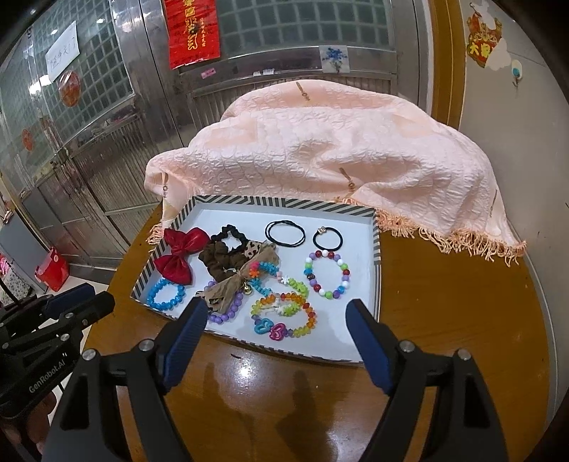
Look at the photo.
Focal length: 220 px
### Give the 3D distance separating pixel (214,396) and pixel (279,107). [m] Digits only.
0.606

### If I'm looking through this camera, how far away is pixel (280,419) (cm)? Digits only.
17.8

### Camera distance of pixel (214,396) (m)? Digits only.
0.202

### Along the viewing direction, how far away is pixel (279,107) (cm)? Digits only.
48.6

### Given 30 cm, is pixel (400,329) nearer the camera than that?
Yep.

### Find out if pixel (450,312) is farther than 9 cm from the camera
Yep.

